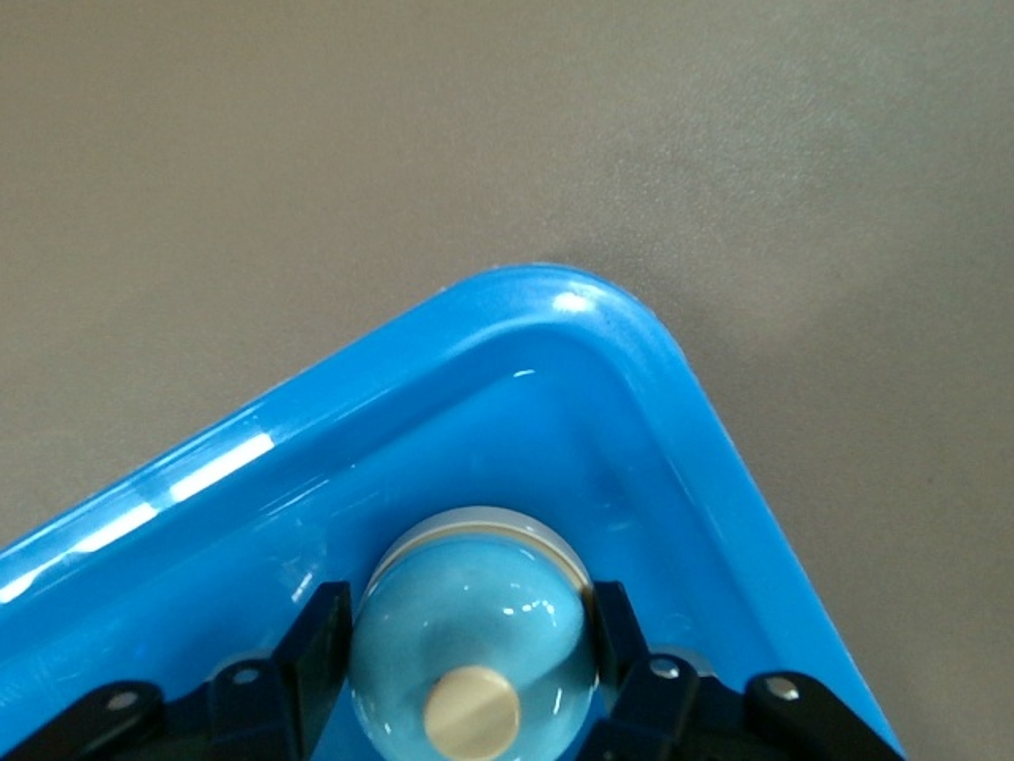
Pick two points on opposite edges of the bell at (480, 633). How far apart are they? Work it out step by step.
Actual size: about 5.3 cm
Opposite edges: (354, 633), (593, 633)
Size in the image = 593 - 354 = 239 px
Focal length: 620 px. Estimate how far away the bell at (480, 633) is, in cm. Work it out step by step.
Depth = focal length * actual size / size in the image = 620 * 5.3 / 239 = 13.7 cm
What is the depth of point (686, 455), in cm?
13.2
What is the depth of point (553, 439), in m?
0.162
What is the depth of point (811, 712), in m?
0.098
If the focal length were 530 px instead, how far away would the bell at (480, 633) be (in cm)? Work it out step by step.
Depth = focal length * actual size / size in the image = 530 * 5.3 / 239 = 11.8 cm
